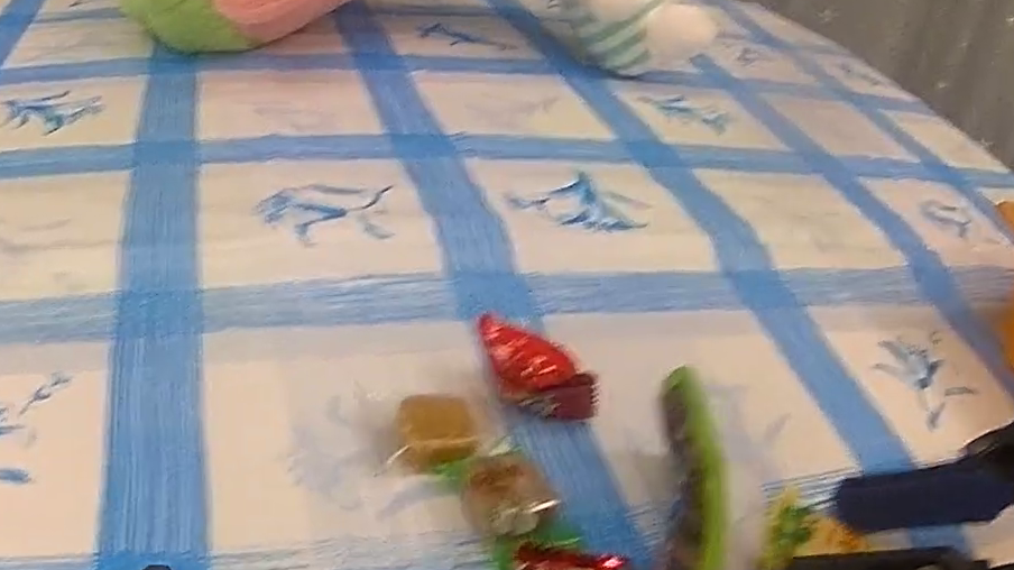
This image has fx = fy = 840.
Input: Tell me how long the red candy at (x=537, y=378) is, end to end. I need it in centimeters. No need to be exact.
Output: Best guess, 4 centimeters.
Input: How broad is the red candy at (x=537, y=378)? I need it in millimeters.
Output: Around 21 millimeters, I'd say.
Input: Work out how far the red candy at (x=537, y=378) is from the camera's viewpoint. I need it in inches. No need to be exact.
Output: The red candy at (x=537, y=378) sits about 9 inches away.
